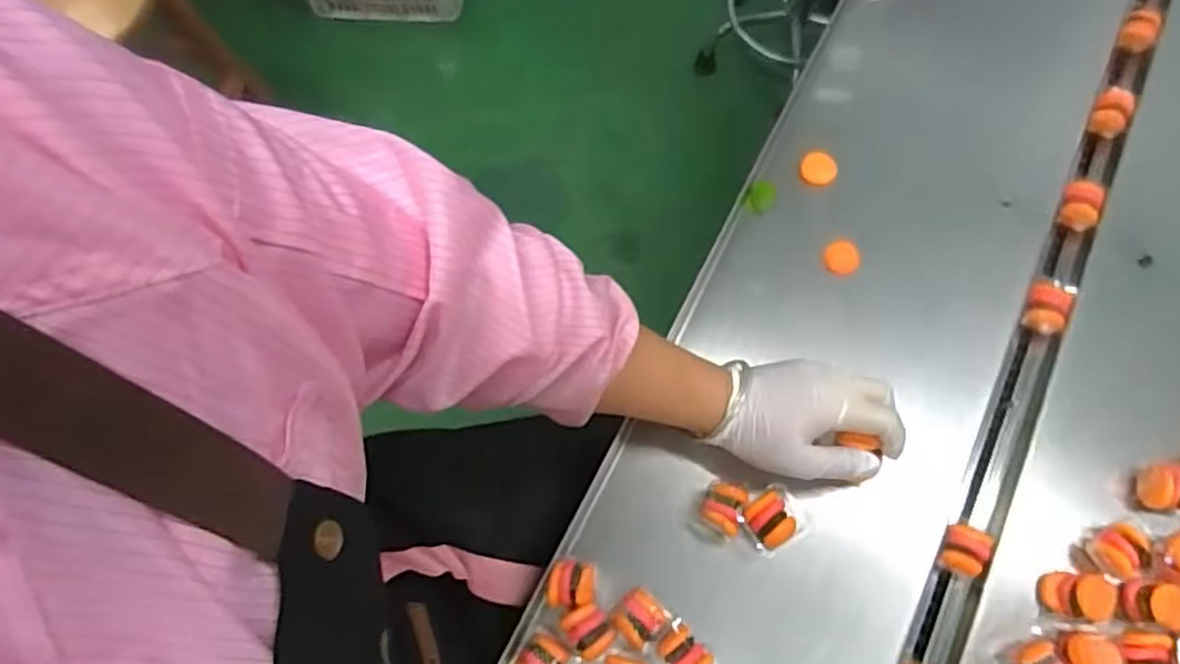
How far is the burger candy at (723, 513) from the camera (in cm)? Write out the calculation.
Opposite edges: (731, 484), (720, 536)
True size ≈ 3.7 cm
Size in pixels = sqrt((731 - 720)^2 + (536 - 484)^2) = 53 px
Focal length ≈ 730 px
Distance from the camera = focal length * true size / size in pixels = 730 * 3.7 / 53 = 51.0 cm
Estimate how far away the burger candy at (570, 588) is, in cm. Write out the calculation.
Opposite edges: (544, 588), (596, 588)
True size ≈ 3.5 cm
Size in pixels = 596 - 544 = 52 px
Distance from the camera = focal length * true size / size in pixels = 730 * 3.5 / 52 = 49.1 cm
